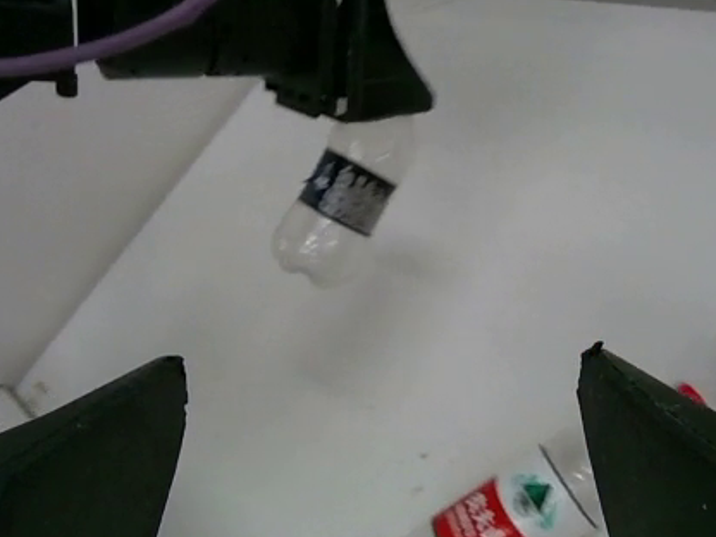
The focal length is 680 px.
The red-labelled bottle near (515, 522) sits 12.0 inches from the gripper's fingertips.
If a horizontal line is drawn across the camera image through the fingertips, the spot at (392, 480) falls below it.
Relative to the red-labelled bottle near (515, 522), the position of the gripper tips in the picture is higher.
